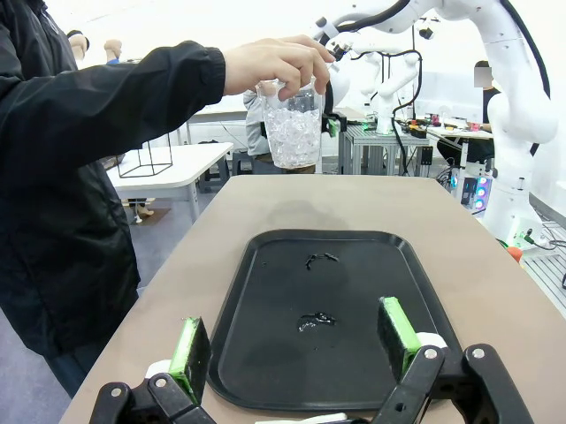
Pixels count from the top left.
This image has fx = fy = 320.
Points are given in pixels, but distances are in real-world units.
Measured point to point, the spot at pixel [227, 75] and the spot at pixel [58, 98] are 18 cm apart.
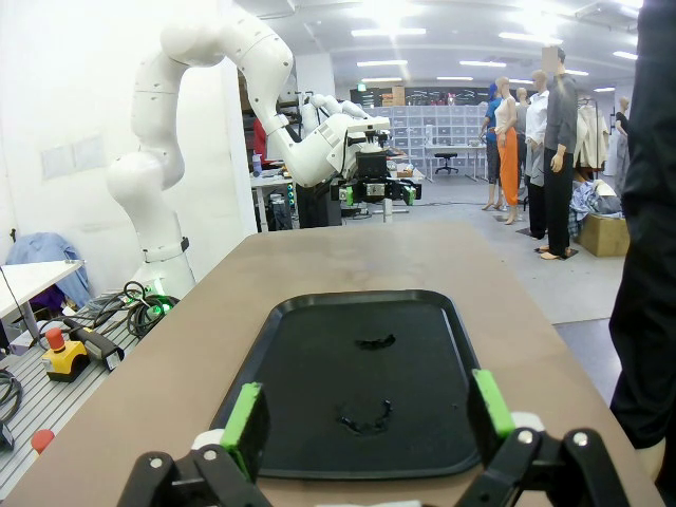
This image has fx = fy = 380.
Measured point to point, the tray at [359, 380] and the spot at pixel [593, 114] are 429 cm apart.
